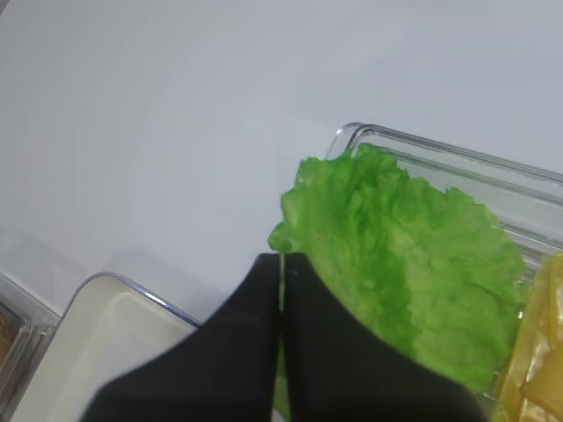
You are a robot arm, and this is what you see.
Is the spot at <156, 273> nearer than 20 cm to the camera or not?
No
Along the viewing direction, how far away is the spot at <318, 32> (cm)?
34.3 cm
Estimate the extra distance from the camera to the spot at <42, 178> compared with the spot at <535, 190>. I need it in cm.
21.4 cm
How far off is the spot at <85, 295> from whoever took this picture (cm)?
32.0 cm
